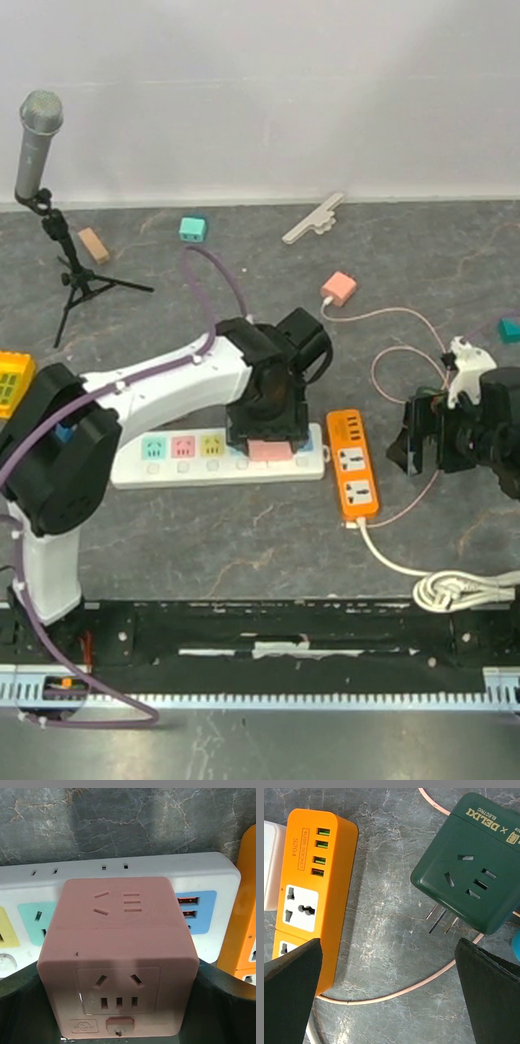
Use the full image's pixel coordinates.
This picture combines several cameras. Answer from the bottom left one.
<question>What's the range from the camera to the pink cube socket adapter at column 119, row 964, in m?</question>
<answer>The estimated depth of the pink cube socket adapter at column 119, row 964 from the camera is 0.082m.</answer>
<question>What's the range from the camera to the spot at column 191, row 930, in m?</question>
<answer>The estimated depth of the spot at column 191, row 930 from the camera is 0.153m.</answer>
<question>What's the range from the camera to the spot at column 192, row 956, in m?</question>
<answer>The estimated depth of the spot at column 192, row 956 from the camera is 0.083m.</answer>
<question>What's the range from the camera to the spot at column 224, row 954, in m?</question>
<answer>The estimated depth of the spot at column 224, row 954 from the camera is 0.196m.</answer>
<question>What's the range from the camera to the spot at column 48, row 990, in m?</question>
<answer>The estimated depth of the spot at column 48, row 990 from the camera is 0.088m.</answer>
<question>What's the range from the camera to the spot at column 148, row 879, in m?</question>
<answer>The estimated depth of the spot at column 148, row 879 from the camera is 0.122m.</answer>
